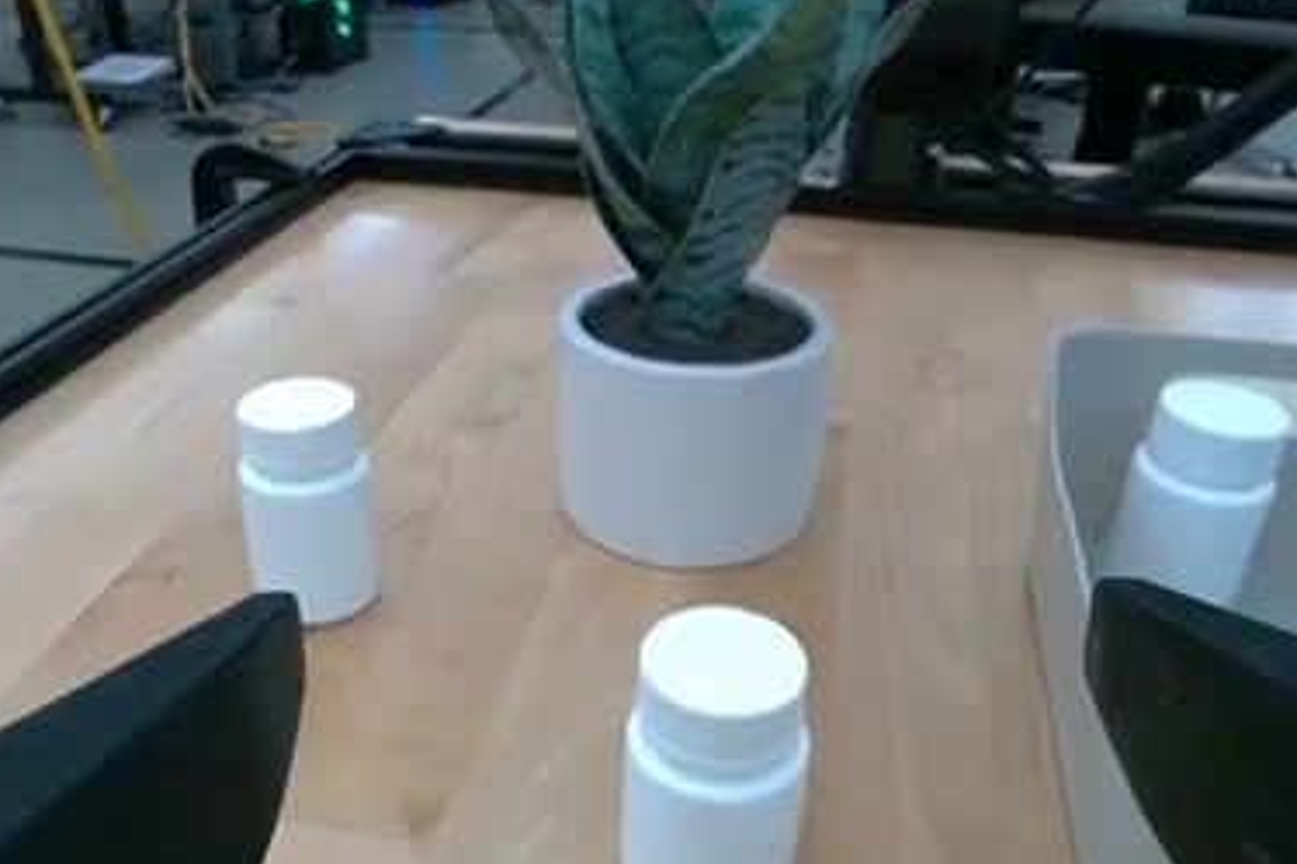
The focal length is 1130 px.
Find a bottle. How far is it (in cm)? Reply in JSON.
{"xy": [719, 747], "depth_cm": 23.0}
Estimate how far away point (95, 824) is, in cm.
7.0
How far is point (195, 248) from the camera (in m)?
0.617
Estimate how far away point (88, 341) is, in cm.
53.1
